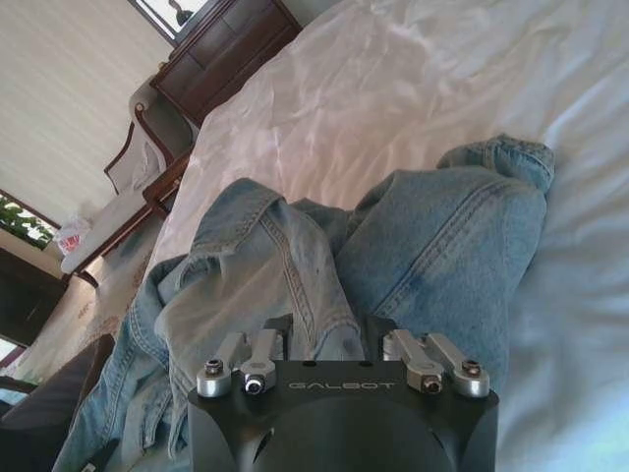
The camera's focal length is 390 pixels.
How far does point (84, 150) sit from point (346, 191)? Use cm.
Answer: 381.1 cm.
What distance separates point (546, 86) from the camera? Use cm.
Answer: 44.1 cm.
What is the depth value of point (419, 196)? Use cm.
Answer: 29.2 cm.
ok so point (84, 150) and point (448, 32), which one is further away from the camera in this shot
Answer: Point (84, 150).
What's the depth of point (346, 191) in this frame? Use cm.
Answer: 60.5 cm.
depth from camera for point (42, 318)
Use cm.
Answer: 420.8 cm.
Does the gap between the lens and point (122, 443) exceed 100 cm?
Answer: No.
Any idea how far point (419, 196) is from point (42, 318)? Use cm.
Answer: 504.2 cm.
